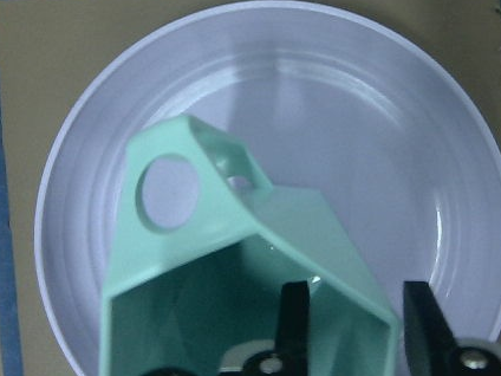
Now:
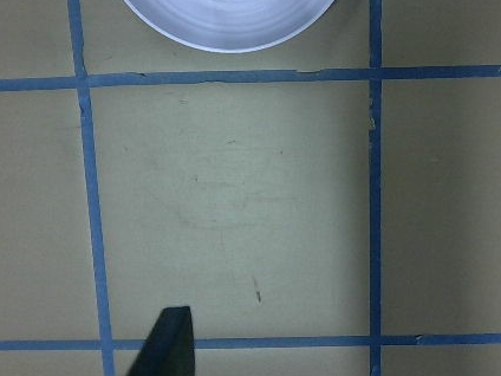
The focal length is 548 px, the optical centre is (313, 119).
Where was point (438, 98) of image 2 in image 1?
out of view
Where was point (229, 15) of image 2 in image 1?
out of view
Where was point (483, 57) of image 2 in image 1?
out of view
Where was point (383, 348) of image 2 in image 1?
out of view
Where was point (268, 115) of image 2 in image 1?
out of view
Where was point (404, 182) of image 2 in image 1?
out of view
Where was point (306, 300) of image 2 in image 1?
out of view
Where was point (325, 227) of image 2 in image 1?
out of view
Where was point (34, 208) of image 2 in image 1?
out of view
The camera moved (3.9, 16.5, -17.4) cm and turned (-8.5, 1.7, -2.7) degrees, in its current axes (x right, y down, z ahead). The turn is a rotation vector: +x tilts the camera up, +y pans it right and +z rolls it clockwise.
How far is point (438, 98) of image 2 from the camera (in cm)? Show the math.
Same point in image 1: out of view, so can't triangulate
Depth by eye ≈ 45.5 cm
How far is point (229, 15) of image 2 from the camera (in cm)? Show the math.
Same point in image 1: out of view, so can't triangulate
Depth by eye ≈ 44.0 cm
